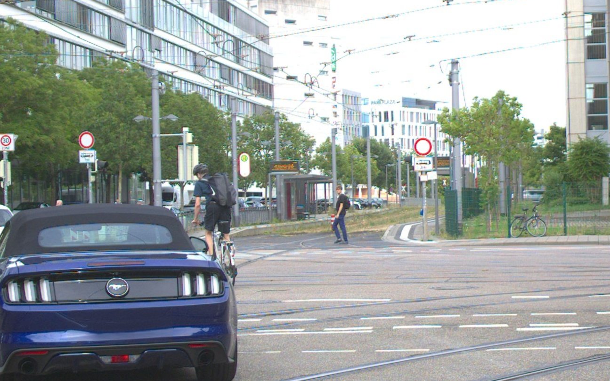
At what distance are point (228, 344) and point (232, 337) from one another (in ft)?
0.33

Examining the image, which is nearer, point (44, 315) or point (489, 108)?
point (44, 315)

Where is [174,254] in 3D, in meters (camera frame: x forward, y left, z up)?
(11.42, 0.92, -0.45)

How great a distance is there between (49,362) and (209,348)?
118 cm

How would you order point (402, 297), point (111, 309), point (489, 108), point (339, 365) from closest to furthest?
point (111, 309)
point (339, 365)
point (402, 297)
point (489, 108)

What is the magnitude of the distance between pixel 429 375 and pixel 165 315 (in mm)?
2363

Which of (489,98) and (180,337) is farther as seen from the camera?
(489,98)

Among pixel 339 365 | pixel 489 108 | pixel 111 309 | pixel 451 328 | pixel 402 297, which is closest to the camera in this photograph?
pixel 111 309

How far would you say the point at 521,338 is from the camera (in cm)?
1512

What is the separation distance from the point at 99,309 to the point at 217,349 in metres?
0.87

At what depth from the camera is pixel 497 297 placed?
68.4ft

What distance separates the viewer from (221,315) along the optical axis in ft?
36.0

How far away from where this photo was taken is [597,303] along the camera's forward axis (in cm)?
1909

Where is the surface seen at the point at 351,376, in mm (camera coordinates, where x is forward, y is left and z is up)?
(12435, -361, -1423)

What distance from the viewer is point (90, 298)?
10.7 metres

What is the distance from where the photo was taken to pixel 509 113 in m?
55.7

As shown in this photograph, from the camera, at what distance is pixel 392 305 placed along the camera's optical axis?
1971cm

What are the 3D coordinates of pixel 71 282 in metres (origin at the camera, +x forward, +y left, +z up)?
(10.83, 1.56, -0.61)

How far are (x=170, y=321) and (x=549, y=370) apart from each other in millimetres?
3221

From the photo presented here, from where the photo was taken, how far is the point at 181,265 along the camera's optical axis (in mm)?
10949

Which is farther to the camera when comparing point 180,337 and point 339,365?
point 339,365

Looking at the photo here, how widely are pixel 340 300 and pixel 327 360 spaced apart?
740cm

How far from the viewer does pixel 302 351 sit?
14.3 m
